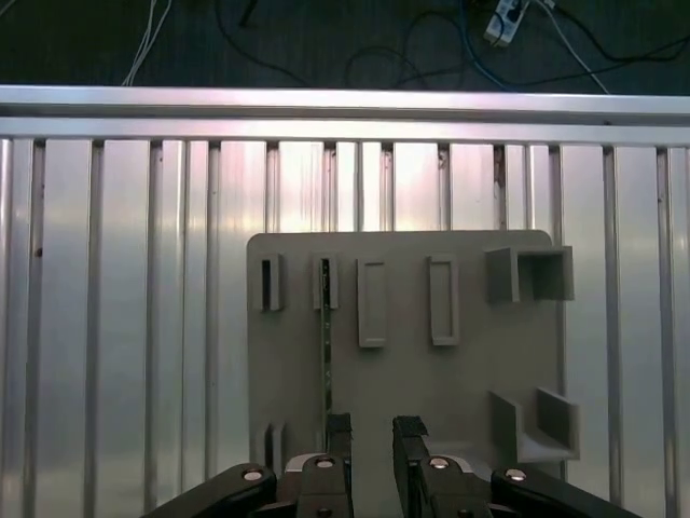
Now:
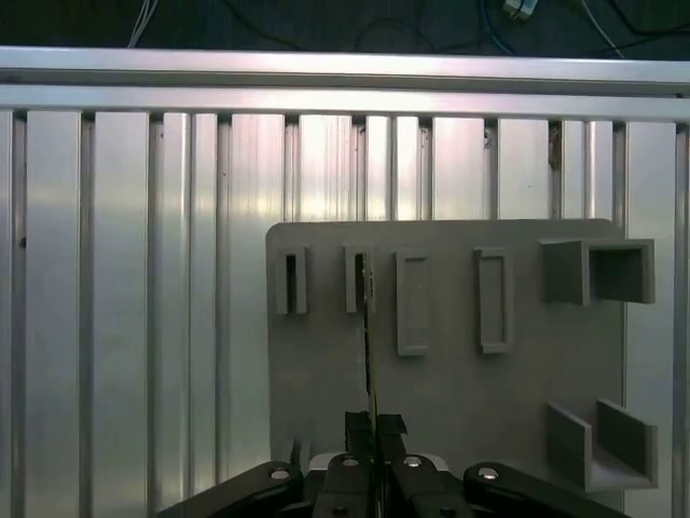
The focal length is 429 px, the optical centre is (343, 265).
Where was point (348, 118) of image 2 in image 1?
[321, 144]
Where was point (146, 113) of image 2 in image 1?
[147, 141]
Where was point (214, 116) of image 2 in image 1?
[205, 142]
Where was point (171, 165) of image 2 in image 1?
[169, 185]
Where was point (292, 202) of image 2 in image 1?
[273, 215]
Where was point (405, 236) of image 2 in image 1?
[366, 245]
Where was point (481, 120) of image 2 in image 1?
[435, 145]
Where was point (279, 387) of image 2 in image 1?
[260, 376]
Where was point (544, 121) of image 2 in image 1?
[490, 145]
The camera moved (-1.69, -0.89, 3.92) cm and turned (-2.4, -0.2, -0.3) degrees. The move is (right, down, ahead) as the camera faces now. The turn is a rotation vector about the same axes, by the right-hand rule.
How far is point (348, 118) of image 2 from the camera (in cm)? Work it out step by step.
Match in image 1: (321, 144)
Lens distortion: small
Corrected for the turn = (321, 144) rotated by (2.4, 0.2, 0.3) degrees = (323, 124)
Parallax in x = 323 − 348 = -25 px
Pixels from centre = 323 − 343 = -20 px
Depth = (focal length × move right − pixels from centre × move ahead) ÷ parallax = (429 × (-1.69) − (-20) × 3.92) ÷ (-25) = (-725.01 − (-78.4)) ÷ (-25) = -646.61 ÷ (-25) = 25.9 cm
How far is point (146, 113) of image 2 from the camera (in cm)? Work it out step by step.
Match in image 1: (147, 141)
Lens distortion: small
Corrected for the turn = (147, 141) rotated by (2.4, 0.2, 0.3) degrees = (147, 120)
Parallax in y = 120 − 113 = 7 px, too small to triangulate
Depth ≈ 24.9 cm
